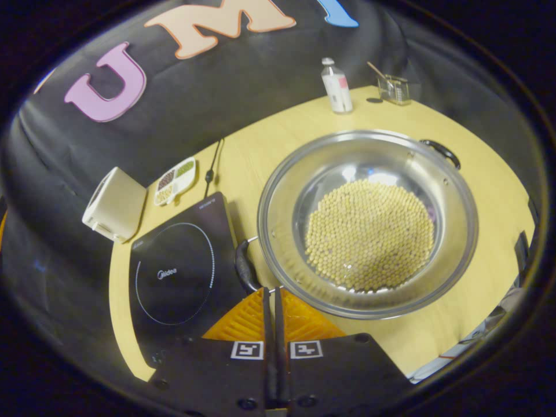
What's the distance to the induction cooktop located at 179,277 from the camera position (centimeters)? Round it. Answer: ~24 cm
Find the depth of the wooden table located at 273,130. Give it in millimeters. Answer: ~481 mm
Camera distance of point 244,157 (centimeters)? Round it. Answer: ~45 cm
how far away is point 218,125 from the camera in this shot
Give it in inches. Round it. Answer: ~20 in
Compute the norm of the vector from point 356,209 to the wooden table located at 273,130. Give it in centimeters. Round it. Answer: ~35 cm
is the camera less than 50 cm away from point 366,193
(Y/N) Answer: Y
